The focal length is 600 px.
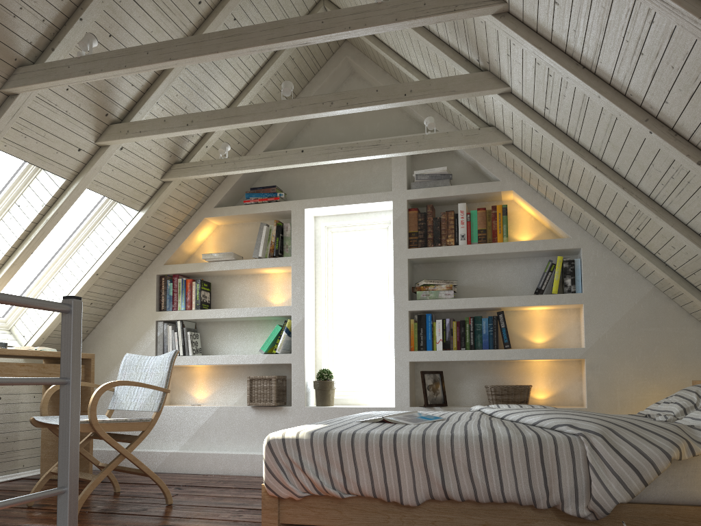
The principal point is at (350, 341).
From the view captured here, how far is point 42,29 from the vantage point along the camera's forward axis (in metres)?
2.52

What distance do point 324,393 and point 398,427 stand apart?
6.14 feet

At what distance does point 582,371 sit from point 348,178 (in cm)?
201

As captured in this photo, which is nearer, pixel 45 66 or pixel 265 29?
pixel 265 29

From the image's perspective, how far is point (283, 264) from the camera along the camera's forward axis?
406cm

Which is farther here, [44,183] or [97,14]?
[44,183]

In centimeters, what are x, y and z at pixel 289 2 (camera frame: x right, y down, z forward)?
(-35, -192, 341)

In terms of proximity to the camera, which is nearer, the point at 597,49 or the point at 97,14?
the point at 597,49

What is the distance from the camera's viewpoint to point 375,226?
13.8 ft

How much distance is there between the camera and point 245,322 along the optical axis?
4.33m

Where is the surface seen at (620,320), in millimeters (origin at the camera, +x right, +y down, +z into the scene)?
(1556, -118, 3468)

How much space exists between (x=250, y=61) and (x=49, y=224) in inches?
58.5

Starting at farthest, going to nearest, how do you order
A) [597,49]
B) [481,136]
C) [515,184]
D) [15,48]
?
[515,184], [481,136], [15,48], [597,49]

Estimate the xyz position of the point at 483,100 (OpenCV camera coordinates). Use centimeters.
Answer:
(66, -120, 299)

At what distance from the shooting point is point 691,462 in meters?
1.71

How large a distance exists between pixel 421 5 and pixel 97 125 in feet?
6.04

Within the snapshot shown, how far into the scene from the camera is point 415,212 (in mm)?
3868

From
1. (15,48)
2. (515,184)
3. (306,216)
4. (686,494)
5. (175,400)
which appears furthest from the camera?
(175,400)

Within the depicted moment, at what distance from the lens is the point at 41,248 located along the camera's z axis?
12.6 ft

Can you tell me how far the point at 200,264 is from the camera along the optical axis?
4229 millimetres

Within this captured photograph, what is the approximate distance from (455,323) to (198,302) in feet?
5.91

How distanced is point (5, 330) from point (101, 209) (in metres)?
1.06

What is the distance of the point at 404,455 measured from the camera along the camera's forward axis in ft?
6.16
